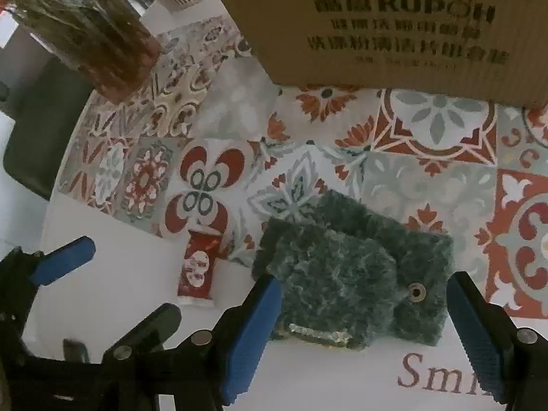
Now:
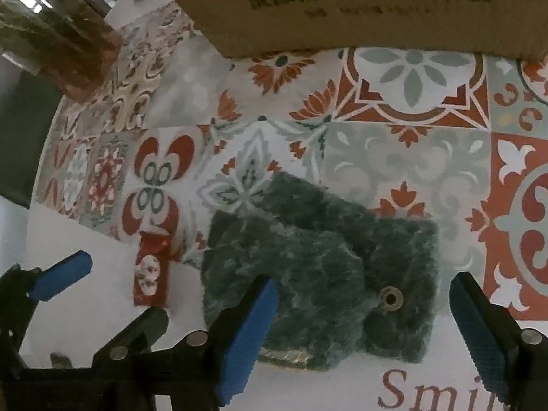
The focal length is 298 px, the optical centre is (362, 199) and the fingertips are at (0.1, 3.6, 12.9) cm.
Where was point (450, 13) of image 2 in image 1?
[473, 70]
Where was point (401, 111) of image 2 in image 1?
[427, 147]
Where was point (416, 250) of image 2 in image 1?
[437, 256]
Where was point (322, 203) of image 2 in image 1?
[365, 217]
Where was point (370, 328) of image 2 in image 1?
[399, 315]
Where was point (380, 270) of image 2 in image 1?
[409, 270]
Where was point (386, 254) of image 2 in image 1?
[414, 258]
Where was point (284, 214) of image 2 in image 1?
[333, 223]
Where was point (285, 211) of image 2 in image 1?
[333, 221]
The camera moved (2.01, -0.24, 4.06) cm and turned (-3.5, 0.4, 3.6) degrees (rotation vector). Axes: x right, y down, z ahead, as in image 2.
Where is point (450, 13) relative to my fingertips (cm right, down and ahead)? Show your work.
Same point in image 1: (473, 70)
Lens distortion: too large to triangulate
Depth: about 13.2 cm
Right of the camera: about 4.8 cm
Down from the camera: about -10.0 cm
From the fingertips = (right, down, depth) - fingertips = (4.8, -10.0, 13.2) - (0.1, 3.6, 12.9) = (4.7, -13.6, 0.3) cm
Between the fingers? no
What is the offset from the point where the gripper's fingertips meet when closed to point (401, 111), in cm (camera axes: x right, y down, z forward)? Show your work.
Same point in image 1: (427, 147)
Lens distortion: small
With the camera's turn undone = (427, 147) rotated by (3.5, -0.4, -3.6) degrees = (422, 124)
Shift in x = 422 - 401 = 21 px
Pixels from centre = 422 - 362 = 60 px
Depth = (focal length * move right - pixels from centre * move ahead) / shift = (298 * 2.01 - 60 * 4.06) / 21 = (598.98 - 243.6) / 21 = 355.38 / 21 = 16.9 cm
Right of the camera: about 2.3 cm
Down from the camera: about -5.2 cm
From the fingertips = (right, down, depth) - fingertips = (2.3, -5.2, 16.9) - (0.1, 3.6, 12.9) = (2.2, -8.8, 4.0) cm
Between the fingers? no
